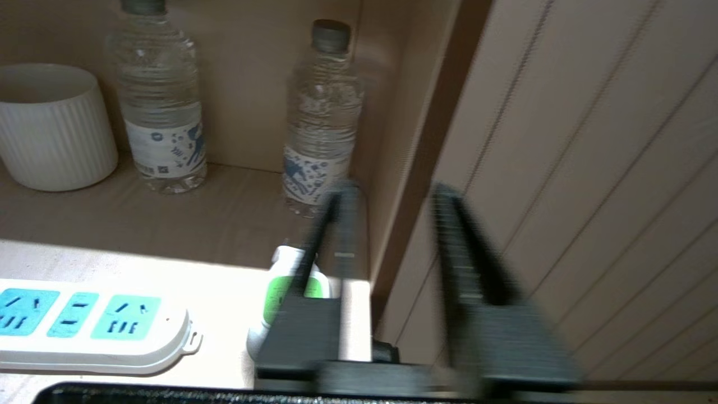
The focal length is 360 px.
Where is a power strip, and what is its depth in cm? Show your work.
Position in the image: (76, 329)
Endpoints: (98, 372), (101, 290)
Apparent span = sqrt((101 - 98)^2 + (372 - 290)^2) = 82 px
Real span: about 5.6 cm
Depth = focal length * real span / apparent span = 360 * 5.6 / 82 = 24.6 cm
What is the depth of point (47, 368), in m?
0.232
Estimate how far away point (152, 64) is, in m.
0.295
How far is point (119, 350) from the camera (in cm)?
23.1
